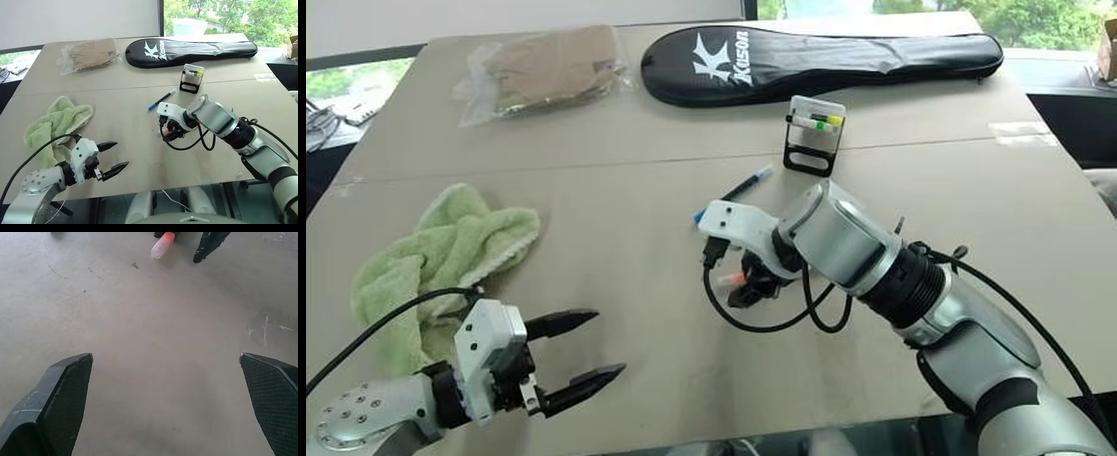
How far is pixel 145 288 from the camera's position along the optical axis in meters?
0.159

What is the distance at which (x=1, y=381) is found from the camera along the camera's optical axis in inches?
4.28

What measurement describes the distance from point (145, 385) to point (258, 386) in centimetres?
5.6

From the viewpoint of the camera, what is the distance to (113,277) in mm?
160

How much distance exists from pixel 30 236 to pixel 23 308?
0.082 m

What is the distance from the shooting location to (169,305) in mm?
154

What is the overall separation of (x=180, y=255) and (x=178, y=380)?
4.56 inches

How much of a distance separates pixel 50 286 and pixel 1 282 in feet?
0.113

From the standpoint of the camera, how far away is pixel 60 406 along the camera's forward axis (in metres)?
0.065

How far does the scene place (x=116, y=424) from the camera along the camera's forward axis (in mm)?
102

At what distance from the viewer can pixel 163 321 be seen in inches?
5.73

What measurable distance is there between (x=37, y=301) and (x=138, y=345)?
74 millimetres

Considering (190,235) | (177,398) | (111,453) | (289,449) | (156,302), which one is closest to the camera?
(289,449)

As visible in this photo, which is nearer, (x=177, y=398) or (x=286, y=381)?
(x=286, y=381)

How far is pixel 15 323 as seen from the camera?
130 mm

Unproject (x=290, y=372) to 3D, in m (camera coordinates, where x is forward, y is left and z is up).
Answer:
(0.071, -0.046, -0.009)

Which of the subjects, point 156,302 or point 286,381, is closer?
point 286,381

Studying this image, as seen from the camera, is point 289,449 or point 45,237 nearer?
point 289,449

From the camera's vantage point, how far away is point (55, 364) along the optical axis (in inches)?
3.04

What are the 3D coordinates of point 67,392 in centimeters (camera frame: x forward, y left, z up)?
(7.0, 2.7, -1.6)

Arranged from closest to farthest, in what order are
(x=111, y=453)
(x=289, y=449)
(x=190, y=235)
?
(x=289, y=449) → (x=111, y=453) → (x=190, y=235)

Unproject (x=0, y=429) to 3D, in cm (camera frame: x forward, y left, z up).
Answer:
(5.4, 3.8, -2.2)

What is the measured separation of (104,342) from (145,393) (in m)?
0.040
